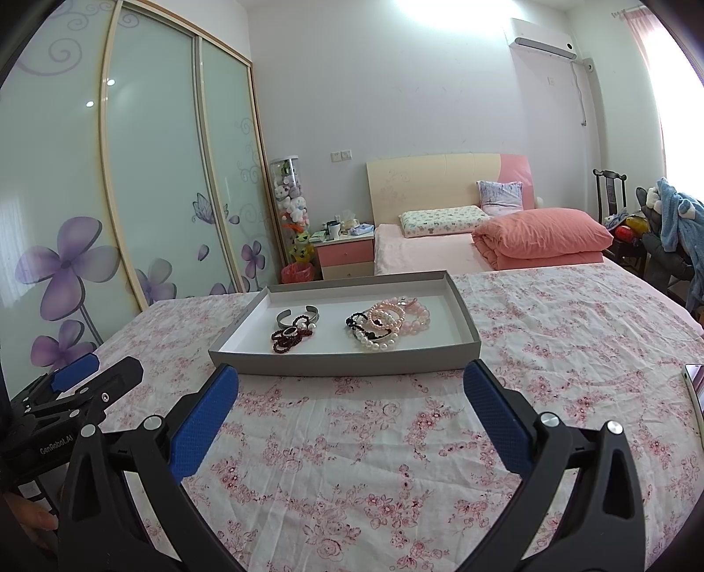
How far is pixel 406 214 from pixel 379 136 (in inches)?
28.46

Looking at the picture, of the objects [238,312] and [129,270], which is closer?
[238,312]

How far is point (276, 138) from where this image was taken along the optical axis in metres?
2.10

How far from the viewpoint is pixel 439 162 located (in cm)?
200.4

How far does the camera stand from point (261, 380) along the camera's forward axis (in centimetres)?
30.1

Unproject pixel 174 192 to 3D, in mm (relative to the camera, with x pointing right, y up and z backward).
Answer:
(-925, 489, -1139)

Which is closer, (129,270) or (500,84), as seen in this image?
(129,270)

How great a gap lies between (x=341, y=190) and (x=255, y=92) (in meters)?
1.28

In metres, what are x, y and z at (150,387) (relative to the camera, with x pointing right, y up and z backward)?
(-0.292, -0.148, -0.293)

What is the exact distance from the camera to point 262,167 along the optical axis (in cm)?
215.5

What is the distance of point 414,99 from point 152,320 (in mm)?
2357

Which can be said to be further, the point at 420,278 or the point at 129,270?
the point at 129,270

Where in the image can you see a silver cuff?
(296,313)

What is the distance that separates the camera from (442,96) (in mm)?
1811

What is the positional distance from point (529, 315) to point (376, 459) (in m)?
0.29

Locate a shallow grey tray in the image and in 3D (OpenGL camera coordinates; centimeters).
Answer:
(342,363), at (-0.9, -8.1, -27.8)

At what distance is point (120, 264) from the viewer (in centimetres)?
76.8

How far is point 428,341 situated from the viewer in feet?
1.07

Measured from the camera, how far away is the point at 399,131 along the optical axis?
78.48 inches
